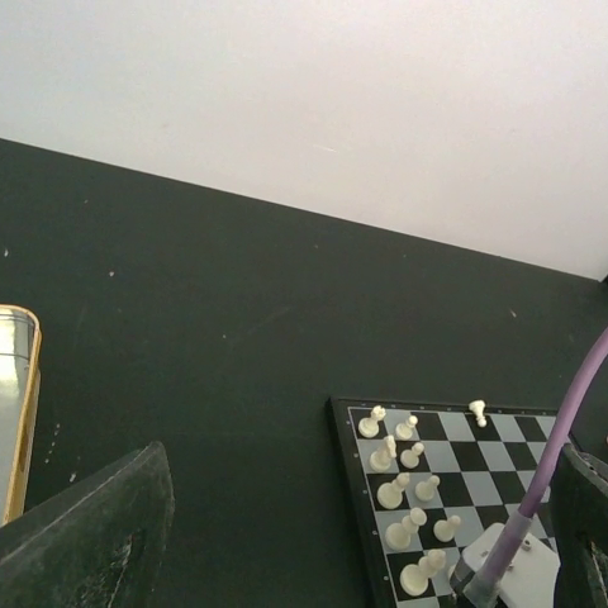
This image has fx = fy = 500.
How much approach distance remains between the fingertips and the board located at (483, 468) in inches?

10.7 inches

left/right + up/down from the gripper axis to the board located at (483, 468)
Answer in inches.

4.2 inches to the right, then 10.0 inches down

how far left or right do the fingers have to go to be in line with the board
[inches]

4.2 inches to the right

